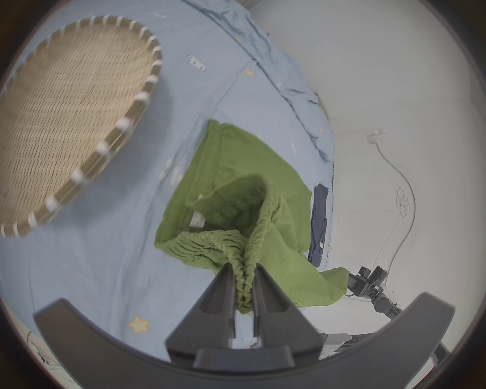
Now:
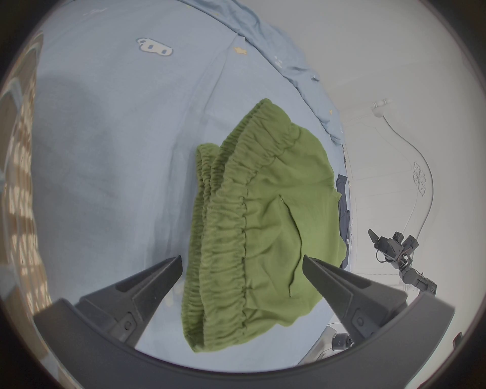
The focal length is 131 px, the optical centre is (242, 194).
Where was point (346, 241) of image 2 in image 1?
[319, 244]
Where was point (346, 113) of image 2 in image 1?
[343, 137]
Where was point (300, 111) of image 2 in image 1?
[288, 123]
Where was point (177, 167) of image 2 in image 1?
[197, 125]
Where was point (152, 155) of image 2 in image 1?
[188, 117]
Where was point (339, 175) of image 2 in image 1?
[320, 184]
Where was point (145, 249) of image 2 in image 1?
[173, 151]
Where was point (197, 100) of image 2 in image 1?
[213, 100]
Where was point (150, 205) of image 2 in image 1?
[181, 135]
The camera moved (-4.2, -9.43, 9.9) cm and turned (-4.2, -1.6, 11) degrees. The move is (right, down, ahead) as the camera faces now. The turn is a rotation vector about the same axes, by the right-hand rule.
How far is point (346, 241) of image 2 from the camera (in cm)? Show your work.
Match in image 1: (319, 244)
Lens distortion: too large to triangulate
Depth by eye ≈ 50.0 cm
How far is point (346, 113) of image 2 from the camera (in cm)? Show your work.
Match in image 1: (343, 137)
Lens distortion: too large to triangulate
Depth by eye ≈ 88.2 cm
